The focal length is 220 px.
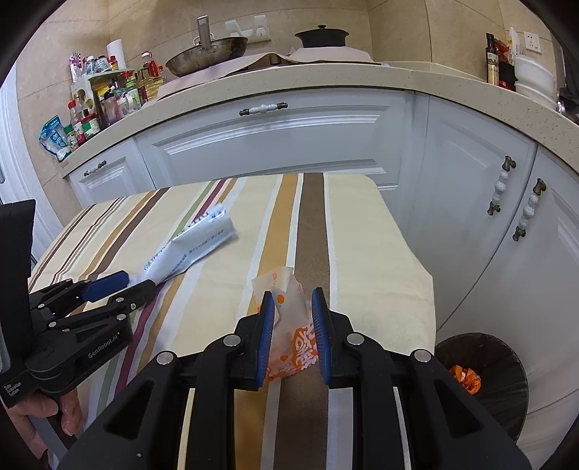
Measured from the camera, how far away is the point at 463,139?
0.331 metres

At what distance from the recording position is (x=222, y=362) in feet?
0.207

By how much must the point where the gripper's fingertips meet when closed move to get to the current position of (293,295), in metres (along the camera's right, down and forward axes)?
(0.000, -0.005, 0.001)

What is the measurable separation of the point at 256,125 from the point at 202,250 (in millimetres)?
431

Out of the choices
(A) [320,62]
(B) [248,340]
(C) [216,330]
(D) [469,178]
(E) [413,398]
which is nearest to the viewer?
(E) [413,398]

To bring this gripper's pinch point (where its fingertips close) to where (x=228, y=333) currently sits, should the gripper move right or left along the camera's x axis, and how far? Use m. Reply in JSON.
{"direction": "left", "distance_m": 0.050}

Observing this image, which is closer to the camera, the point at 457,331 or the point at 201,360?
the point at 201,360

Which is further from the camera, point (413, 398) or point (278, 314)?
point (278, 314)

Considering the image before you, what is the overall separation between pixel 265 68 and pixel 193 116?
22.7 cm

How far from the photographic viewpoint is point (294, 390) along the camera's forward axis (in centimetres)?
11.7

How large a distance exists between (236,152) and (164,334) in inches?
20.23

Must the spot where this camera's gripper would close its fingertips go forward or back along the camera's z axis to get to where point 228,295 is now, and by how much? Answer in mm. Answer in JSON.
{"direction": "forward", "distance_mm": 50}

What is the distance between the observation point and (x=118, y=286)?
16.7 centimetres

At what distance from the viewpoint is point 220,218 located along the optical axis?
0.672ft

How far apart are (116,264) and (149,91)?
81.9 cm

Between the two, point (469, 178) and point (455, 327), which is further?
point (455, 327)

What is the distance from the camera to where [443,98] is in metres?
0.342

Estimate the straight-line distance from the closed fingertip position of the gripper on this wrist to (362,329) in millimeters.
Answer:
55

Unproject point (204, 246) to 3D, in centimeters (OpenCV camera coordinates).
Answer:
(-8.8, 0.3, 21.0)

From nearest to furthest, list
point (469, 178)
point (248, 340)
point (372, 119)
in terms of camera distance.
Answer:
point (248, 340)
point (469, 178)
point (372, 119)

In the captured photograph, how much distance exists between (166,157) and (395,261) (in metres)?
0.643

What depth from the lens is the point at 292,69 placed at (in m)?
0.402

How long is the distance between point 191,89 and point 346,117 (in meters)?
0.404

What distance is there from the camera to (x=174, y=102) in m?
0.423

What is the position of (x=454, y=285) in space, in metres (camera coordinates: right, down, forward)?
(0.421, 0.109, 0.458)

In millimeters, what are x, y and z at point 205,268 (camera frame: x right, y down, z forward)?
(-85, 24, 205)

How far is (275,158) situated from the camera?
1.876 feet
